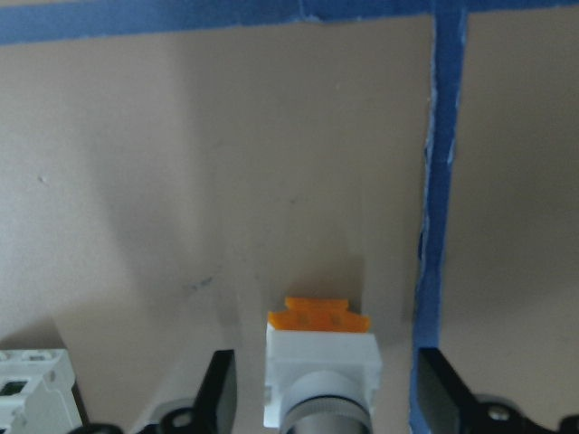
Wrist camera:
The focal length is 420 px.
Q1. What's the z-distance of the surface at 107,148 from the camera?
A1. 13.7 centimeters.

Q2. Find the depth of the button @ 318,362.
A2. 13.5 centimeters.

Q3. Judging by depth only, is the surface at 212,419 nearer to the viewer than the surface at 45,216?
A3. Yes.

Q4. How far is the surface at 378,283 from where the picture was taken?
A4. 16.1 centimeters.

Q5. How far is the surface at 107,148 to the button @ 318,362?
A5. 9.8 centimeters.

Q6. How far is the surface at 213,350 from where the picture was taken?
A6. 17.3 centimeters.

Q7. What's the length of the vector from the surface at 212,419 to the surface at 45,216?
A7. 9.1 centimeters.

